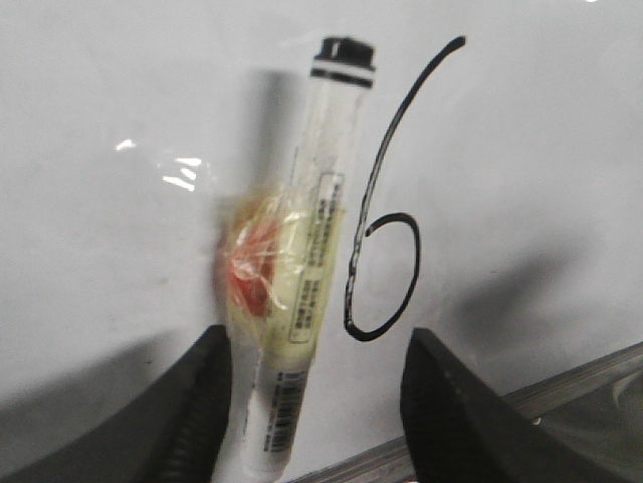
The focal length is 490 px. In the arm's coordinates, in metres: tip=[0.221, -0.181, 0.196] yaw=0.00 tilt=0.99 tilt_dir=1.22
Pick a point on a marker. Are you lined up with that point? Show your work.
Marker: at (306, 272)
Where the gripper would land if lowered straight down: (297, 373)
Error right in the image ≈ -0.007 m
Error up in the image ≈ 0.020 m
Image right, in the arm's axes = (cos(yaw), sin(yaw)) = (cos(0.00), sin(0.00)) = (1.000, 0.000)
Image up, in the arm's axes = (-sin(yaw), cos(yaw)) = (0.000, 1.000)
Move = error right × image right + error up × image up = -0.007 × (1.000, 0.000) + 0.020 × (0.000, 1.000) = (-0.007, 0.020) m
Goal = tip + move = (0.221, -0.181) + (-0.007, 0.020) = (0.214, -0.161) m
Length of the move = √((-0.007)² + 0.020²) = 0.021 m
Lined up (within 0.02 m)? 0.021 ≥ 0.02, so no
